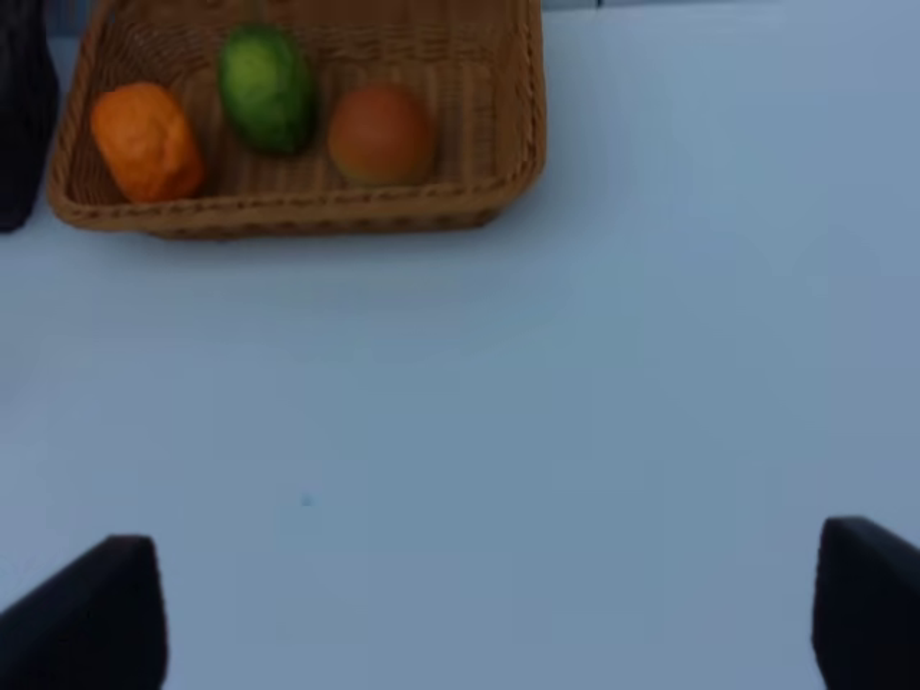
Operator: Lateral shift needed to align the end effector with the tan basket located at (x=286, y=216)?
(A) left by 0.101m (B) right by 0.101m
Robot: A
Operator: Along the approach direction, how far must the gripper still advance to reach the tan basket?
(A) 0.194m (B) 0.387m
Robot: B
